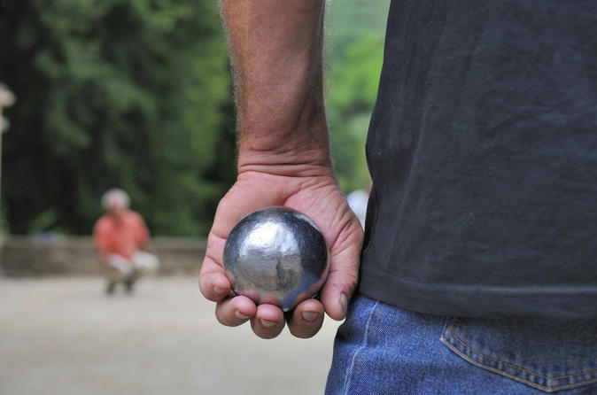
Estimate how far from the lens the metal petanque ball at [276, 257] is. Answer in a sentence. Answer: The distance between the lens and the metal petanque ball at [276, 257] is 0.903m.
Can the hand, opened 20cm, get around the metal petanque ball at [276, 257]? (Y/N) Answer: Y.
